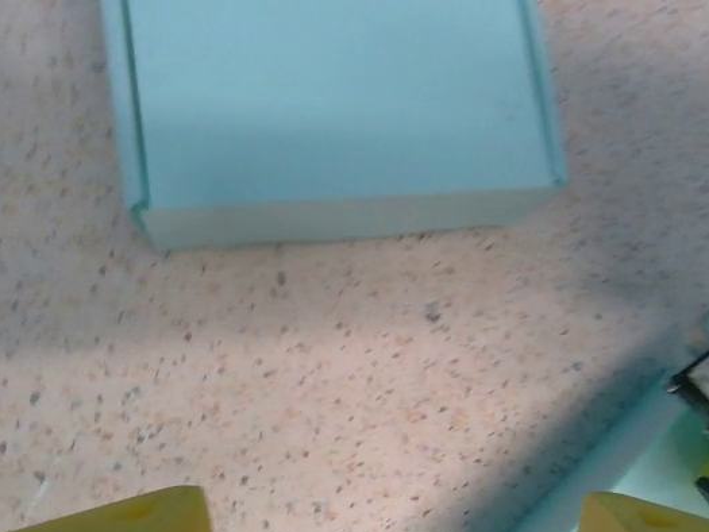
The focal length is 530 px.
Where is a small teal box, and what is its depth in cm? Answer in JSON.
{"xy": [280, 120], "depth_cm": 17.1}
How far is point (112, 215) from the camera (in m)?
0.193
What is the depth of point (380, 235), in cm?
21.5
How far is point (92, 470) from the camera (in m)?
0.183
